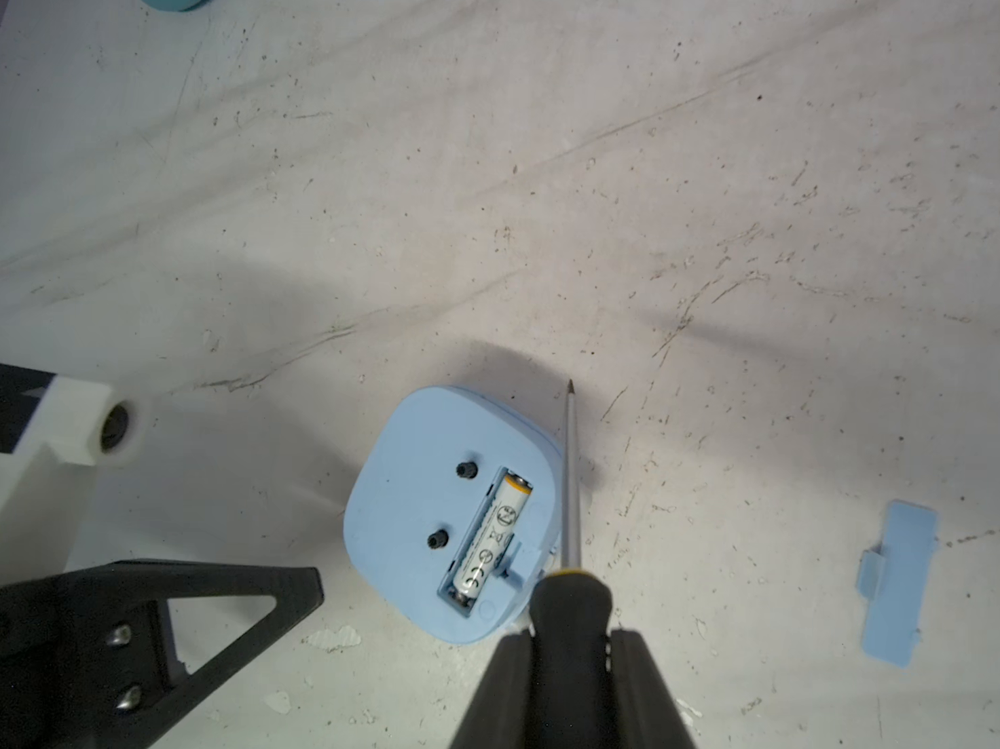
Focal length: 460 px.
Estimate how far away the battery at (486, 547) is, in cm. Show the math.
Actual span ≈ 5.7 cm
Edge pixels: (459, 603), (521, 478)
Span in pixels = √((521 - 459)² + (603 - 478)²) = 140 px
Depth = focal length · actual span / span in pixels = 460 · 5.7 / 140 = 18.7 cm
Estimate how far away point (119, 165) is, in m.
0.336
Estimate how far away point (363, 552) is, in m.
0.202
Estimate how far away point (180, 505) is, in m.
0.283
